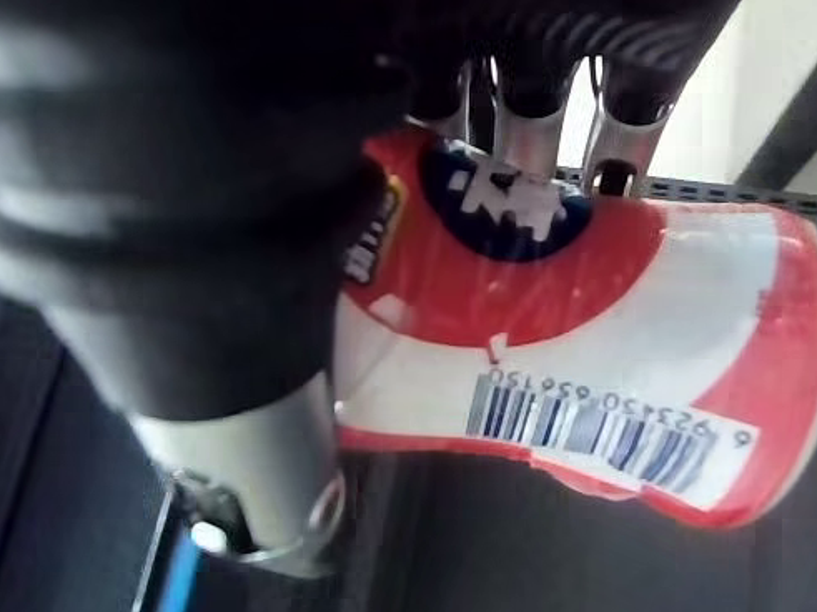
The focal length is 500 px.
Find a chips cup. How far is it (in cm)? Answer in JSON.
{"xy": [629, 363], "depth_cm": 8.6}
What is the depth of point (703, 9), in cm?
7.0
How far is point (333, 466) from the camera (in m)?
0.082
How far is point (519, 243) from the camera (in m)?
0.089
